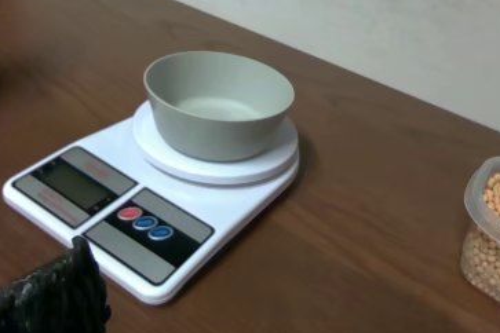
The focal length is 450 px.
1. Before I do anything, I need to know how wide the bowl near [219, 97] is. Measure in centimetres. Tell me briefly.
Measured across, the bowl near [219, 97] comes to 10.9 cm.
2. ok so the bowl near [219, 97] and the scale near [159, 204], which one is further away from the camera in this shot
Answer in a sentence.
Of the bowl near [219, 97] and the scale near [159, 204], the one sitting further away is the bowl.
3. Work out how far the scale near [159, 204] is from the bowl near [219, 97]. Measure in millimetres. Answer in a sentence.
The segment joining the scale near [159, 204] and the bowl near [219, 97] has a length of 128 mm.
